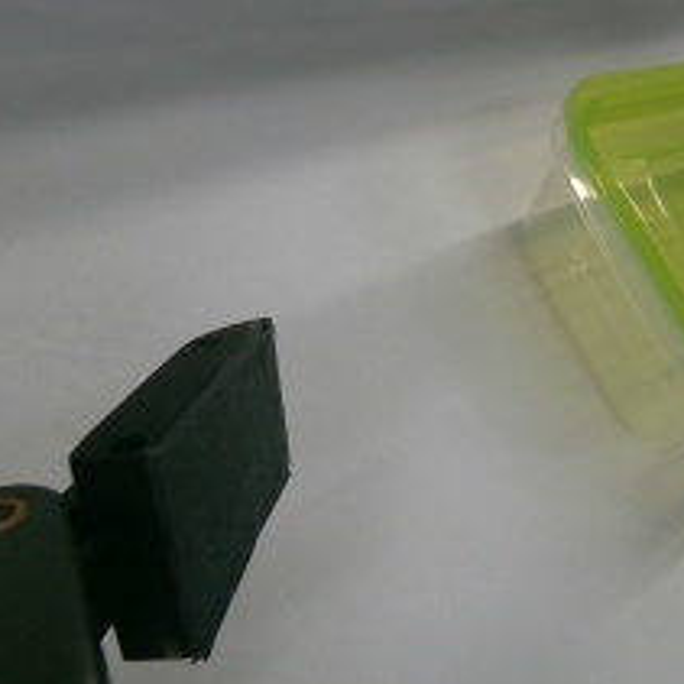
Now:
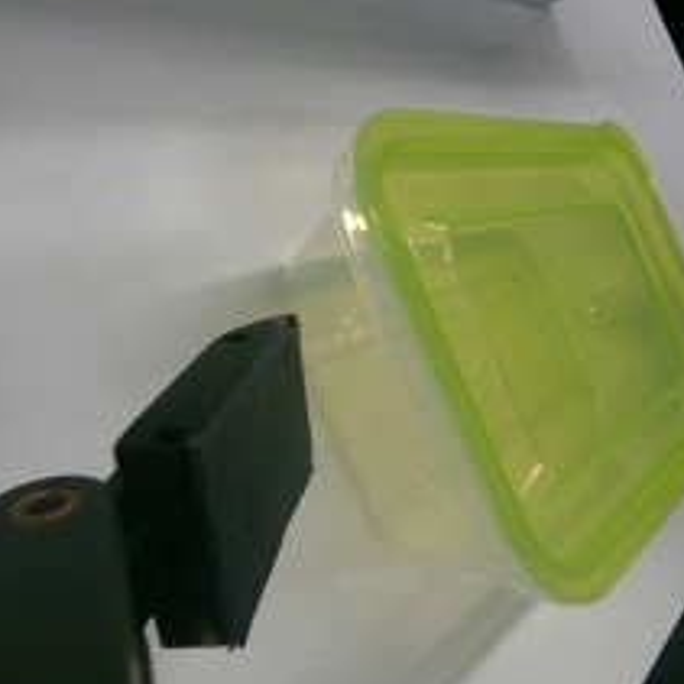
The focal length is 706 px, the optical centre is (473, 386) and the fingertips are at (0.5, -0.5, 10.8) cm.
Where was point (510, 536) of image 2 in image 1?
out of view
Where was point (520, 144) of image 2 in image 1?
out of view
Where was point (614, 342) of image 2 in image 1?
out of view
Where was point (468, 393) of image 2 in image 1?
out of view
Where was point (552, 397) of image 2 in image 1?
out of view
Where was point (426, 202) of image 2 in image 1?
[630, 145]
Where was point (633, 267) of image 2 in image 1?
out of view
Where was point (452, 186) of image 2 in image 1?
[651, 128]
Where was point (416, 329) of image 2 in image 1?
[638, 255]
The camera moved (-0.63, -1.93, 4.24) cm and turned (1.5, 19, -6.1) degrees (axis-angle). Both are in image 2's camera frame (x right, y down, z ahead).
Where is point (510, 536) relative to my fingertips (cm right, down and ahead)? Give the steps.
In image 1: out of view, so can't triangulate
Depth by eye: about 13.4 cm
Right of the camera = (x - centre x) * depth / focal length = (510 - 473) * 13.4 / 706 = 0.7 cm
Down from the camera = (y - centre y) * depth / focal length = (536 - 386) * 13.4 / 706 = 2.8 cm
Offset = (right, down, depth) - fingertips = (0.7, 2.8, 13.4) - (0.5, -0.5, 10.8) = (0.2, 3.3, 2.6) cm
Between the fingers? no
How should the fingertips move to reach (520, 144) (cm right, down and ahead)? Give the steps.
In image 1: out of view, so can't triangulate
Depth by eye: about 18.6 cm
Right of the camera = (x - centre x) * depth / focal length = (520 - 473) * 18.6 / 706 = 1.2 cm
Down from the camera = (y - centre y) * depth / focal length = (144 - 386) * 18.6 / 706 = -6.4 cm
Offset = (right, down, depth) - fingertips = (1.2, -6.4, 18.6) - (0.5, -0.5, 10.8) = (0.7, -5.9, 7.8) cm
Between the fingers? no
